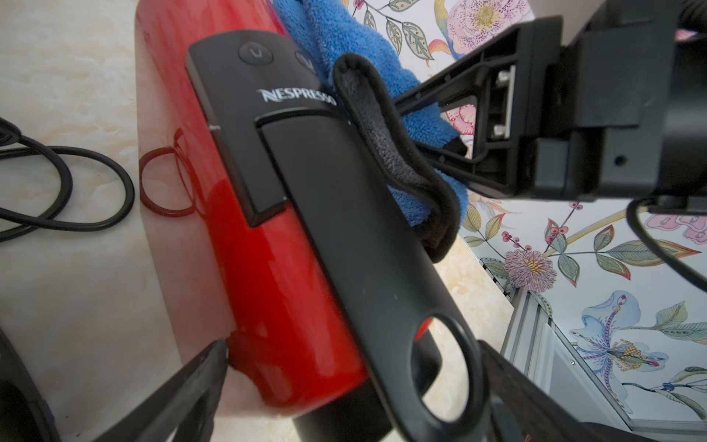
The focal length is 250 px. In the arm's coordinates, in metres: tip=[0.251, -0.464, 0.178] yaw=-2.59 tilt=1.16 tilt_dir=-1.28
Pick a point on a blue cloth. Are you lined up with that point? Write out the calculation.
Blue cloth: pixel (322, 28)
Where the gripper would land if lowered vertically: (253, 383)
Offset right in the image ≈ -0.040 m, ignoring height (the point only appears right of the landing spot because of the viewpoint)
Offset up in the image ≈ 0.123 m
Image right, in the arm's axes = (cos(yaw), sin(yaw)) = (cos(-2.59), sin(-2.59)) = (-0.852, -0.524)
Image up, in the arm's axes = (-sin(yaw), cos(yaw)) = (0.524, -0.852)
Move = offset right × image right + offset up × image up = -0.040 × (-0.852, -0.524) + 0.123 × (0.524, -0.852) = (0.099, -0.084) m
New position = tip + move = (0.251, -0.464) + (0.099, -0.084) = (0.350, -0.548) m
Distance to move = √(0.099² + (-0.084)²) = 0.130 m
Lined up (within 0.02 m)? 0.130 ≥ 0.02, so no
